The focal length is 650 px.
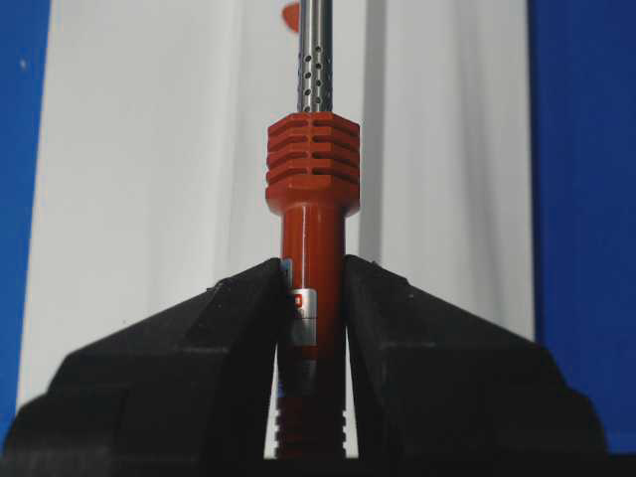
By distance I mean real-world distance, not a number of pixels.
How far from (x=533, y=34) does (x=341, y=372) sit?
0.785ft

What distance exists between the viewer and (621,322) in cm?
29.9

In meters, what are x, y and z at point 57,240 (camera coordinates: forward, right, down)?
(0.280, -0.111, -0.003)

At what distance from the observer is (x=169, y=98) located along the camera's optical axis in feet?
0.966

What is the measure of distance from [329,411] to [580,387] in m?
0.192

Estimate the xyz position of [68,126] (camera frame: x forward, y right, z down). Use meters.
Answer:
(0.288, -0.110, -0.054)

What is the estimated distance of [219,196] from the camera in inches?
11.24

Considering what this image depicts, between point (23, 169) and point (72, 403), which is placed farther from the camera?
point (23, 169)

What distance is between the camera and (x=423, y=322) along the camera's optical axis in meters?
0.097

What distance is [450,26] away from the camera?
1.030 feet

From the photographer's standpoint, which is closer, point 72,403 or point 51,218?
point 72,403

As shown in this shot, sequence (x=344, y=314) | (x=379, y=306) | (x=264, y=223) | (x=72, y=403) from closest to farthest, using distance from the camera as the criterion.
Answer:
(x=72, y=403)
(x=379, y=306)
(x=344, y=314)
(x=264, y=223)

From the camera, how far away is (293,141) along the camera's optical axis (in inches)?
6.23

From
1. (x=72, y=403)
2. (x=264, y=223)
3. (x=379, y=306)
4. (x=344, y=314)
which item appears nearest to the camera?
(x=72, y=403)

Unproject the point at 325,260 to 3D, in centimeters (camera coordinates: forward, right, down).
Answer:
(15.4, 0.3, 0.3)

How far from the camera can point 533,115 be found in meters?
0.312

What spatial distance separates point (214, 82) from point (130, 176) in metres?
0.057

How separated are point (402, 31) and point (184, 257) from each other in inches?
5.92

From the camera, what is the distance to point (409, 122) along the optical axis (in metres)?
0.304

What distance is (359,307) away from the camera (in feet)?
0.413

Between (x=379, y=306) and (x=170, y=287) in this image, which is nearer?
(x=379, y=306)

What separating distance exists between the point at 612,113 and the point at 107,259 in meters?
0.248

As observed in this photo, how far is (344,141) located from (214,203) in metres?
0.138
